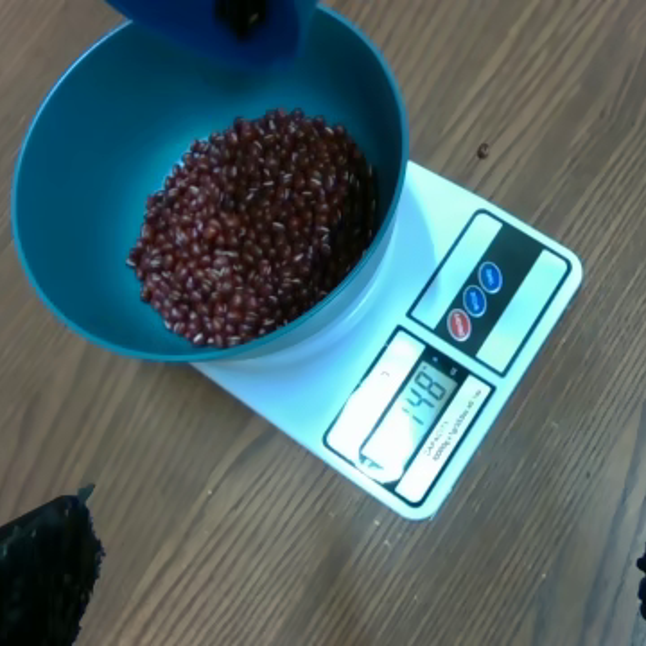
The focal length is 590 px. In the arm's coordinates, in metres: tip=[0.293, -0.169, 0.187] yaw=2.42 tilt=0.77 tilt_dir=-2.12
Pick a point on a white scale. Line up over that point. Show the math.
White scale: at (506, 304)
Going straight down, the gripper lands at: (446, 516)
Gap right in the image ≈ 0.033 m
Gap up in the image ≈ 0.099 m
Image right, in the arm's axes = (cos(yaw), sin(yaw)) = (cos(2.42), sin(2.42)) = (-0.751, 0.661)
Image up, in the arm's axes = (-sin(yaw), cos(yaw)) = (-0.661, -0.751)
Move = gap right · image right + gap up · image up = 0.033 · (-0.751, 0.661) + 0.099 · (-0.661, -0.751) = (-0.090, -0.053) m
Target = tip + move = (0.293, -0.169) + (-0.090, -0.053) = (0.203, -0.222) m
Distance to move = √((-0.090)² + (-0.053)²) = 0.104 m
Lined up already (within 0.02 m)? 0.104 ≥ 0.02, so no
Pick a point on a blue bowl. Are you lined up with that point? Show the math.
Blue bowl: at (76, 270)
Going straight down, the gripper lands at: (446, 516)
Gap right in the image ≈ -0.154 m
Gap up in the image ≈ 0.101 m
Image right, in the arm's axes = (cos(yaw), sin(yaw)) = (cos(2.42), sin(2.42)) = (-0.751, 0.661)
Image up, in the arm's axes = (-sin(yaw), cos(yaw)) = (-0.661, -0.751)
Move = gap right · image right + gap up · image up = -0.154 · (-0.751, 0.661) + 0.101 · (-0.661, -0.751) = (0.049, -0.178) m
Target = tip + move = (0.293, -0.169) + (0.049, -0.178) = (0.342, -0.347) m
Distance to move = √(0.049² + (-0.178)²) = 0.185 m
Lined up (within 0.02 m)? 0.185 ≥ 0.02, so no
